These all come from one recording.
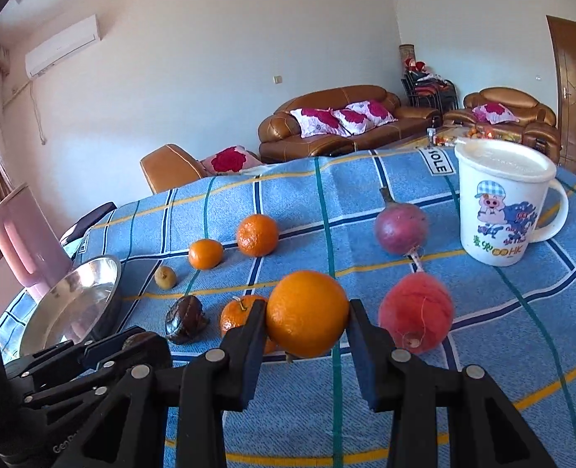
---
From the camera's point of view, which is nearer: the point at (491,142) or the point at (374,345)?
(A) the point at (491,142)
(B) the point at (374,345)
(B)
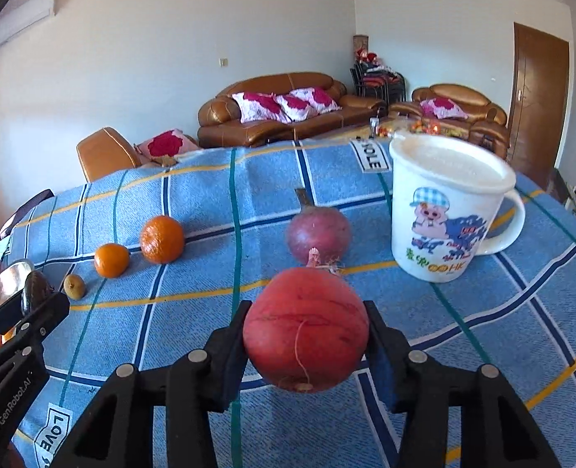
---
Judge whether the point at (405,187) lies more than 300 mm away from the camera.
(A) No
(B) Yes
(A)
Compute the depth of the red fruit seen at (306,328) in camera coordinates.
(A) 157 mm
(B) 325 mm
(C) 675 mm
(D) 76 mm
(D)
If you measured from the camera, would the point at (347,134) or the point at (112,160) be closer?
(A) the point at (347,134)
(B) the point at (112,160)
(B)
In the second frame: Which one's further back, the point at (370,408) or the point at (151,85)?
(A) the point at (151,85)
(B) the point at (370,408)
(A)
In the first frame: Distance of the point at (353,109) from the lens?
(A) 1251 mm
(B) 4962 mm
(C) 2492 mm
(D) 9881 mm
(C)
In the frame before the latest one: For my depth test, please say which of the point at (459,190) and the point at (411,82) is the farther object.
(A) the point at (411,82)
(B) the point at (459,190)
(A)
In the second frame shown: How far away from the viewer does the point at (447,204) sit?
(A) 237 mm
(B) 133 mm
(B)
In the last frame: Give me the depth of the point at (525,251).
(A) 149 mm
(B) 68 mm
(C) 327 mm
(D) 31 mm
(A)
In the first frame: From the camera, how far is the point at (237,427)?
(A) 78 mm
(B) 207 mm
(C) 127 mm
(C)
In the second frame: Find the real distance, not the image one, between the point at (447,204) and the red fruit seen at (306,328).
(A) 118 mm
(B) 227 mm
(A)
